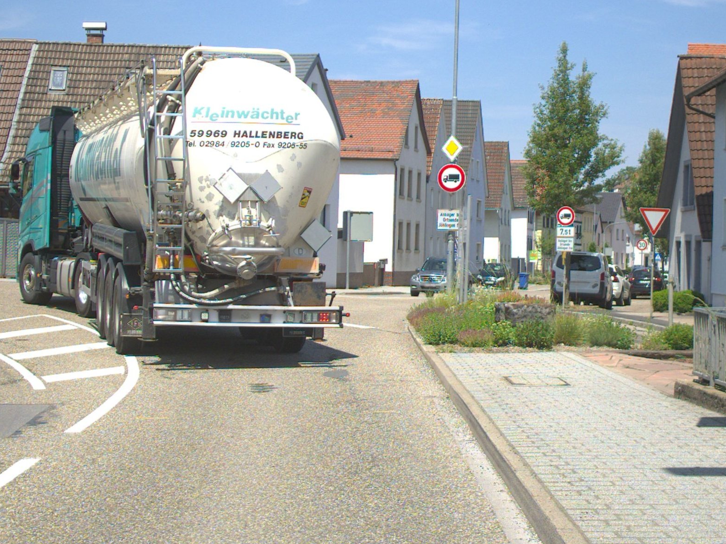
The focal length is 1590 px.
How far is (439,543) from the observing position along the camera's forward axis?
8243 mm

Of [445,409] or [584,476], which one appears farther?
[445,409]

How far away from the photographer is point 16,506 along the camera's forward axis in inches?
364

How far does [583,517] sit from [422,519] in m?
1.09

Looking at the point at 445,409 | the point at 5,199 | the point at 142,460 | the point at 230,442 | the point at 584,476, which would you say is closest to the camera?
the point at 584,476

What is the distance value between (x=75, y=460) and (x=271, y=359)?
9.45 meters

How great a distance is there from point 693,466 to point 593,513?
1964 mm

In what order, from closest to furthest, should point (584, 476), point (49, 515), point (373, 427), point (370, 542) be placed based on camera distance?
1. point (370, 542)
2. point (49, 515)
3. point (584, 476)
4. point (373, 427)

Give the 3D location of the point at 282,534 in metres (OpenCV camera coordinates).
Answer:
(-0.42, 1.38, 8.39)

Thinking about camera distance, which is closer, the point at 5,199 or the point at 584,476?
the point at 584,476

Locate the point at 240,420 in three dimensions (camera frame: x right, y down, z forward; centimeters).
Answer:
(-106, 128, 1379)

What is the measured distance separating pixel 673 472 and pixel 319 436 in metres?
3.66

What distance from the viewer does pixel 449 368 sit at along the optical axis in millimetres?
18514

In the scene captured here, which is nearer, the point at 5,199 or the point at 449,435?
the point at 449,435

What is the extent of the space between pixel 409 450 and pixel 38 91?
4652 cm

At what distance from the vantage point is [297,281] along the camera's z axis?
1930 cm

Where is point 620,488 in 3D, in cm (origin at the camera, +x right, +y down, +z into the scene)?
(150, 125, 923)

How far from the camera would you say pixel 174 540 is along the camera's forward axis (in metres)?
8.29

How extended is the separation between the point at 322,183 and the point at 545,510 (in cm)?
1067

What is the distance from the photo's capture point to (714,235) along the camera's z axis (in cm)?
4632

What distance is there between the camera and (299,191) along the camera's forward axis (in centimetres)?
1863

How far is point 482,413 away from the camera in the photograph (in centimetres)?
1330

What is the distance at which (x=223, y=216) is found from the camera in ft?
60.7
